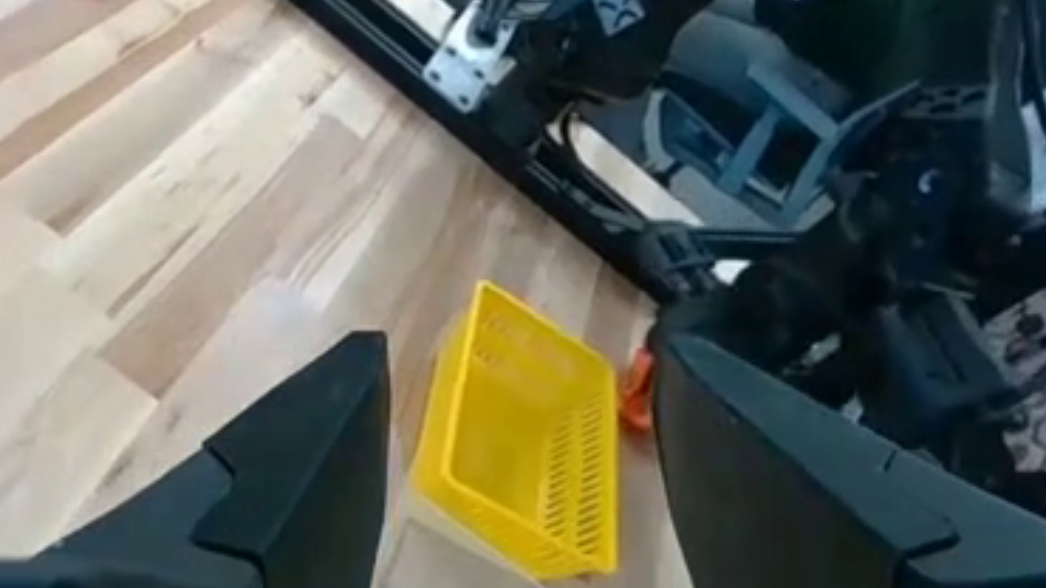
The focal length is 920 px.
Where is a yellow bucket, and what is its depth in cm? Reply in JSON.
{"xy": [515, 467], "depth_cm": 55.8}
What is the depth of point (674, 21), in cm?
67.0
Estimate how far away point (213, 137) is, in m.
0.585
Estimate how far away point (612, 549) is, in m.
0.482
